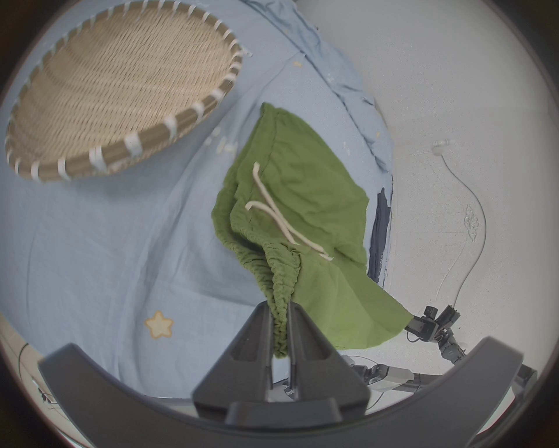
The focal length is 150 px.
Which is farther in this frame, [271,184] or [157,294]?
[271,184]

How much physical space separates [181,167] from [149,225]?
0.246 feet

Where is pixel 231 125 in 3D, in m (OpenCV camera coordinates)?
(-0.068, -0.141, 0.187)

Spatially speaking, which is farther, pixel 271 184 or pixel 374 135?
pixel 374 135

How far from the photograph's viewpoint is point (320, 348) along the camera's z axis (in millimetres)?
52

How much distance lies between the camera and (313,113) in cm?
33.0

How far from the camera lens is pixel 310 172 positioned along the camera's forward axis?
23.4 centimetres

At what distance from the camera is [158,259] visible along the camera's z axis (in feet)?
0.45

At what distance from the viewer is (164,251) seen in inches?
5.56

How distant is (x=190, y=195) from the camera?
0.527 ft

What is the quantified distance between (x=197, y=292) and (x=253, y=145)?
0.663 feet

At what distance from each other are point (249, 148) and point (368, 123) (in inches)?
26.90

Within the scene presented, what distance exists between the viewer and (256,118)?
21.9cm

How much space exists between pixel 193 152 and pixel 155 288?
164 mm

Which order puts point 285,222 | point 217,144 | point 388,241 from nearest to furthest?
1. point 217,144
2. point 285,222
3. point 388,241

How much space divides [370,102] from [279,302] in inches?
37.28

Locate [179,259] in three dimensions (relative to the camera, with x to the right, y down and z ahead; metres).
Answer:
(-0.115, 0.040, 0.152)

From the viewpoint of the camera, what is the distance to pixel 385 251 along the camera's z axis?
2.636 ft

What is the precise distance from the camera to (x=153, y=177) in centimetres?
13.2

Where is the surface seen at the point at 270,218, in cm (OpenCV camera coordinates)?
(-1.2, -0.9, 21.2)

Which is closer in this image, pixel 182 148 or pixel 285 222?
pixel 182 148

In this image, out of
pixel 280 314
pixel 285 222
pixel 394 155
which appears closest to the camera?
pixel 280 314

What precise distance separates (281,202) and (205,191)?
10.5cm
